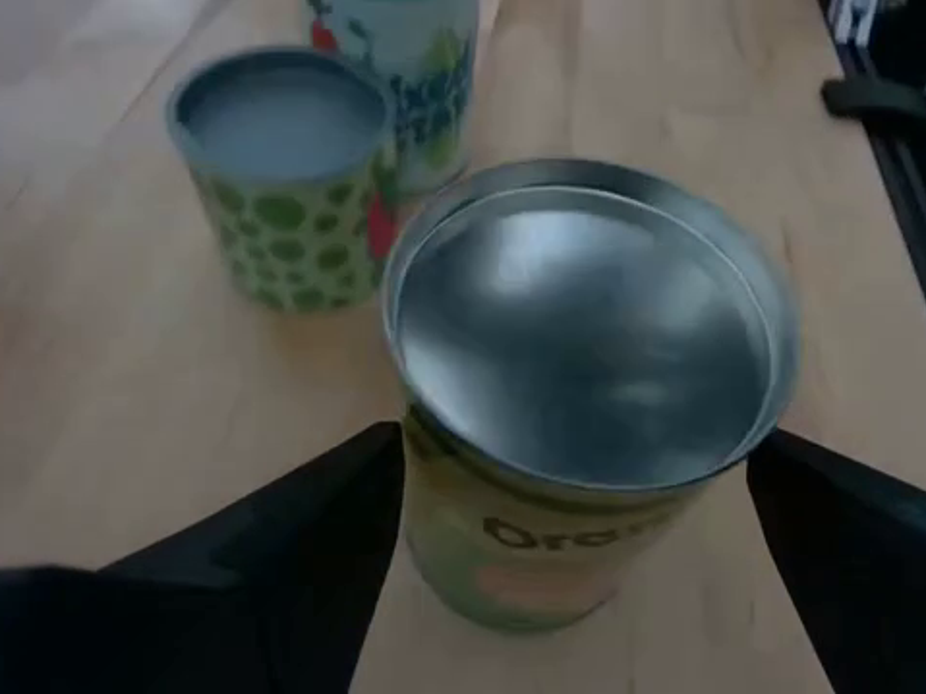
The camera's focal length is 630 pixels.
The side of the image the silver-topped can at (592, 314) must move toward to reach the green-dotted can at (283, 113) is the left.
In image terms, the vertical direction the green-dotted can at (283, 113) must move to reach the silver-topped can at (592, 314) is down.
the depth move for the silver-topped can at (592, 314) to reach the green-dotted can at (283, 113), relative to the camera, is farther
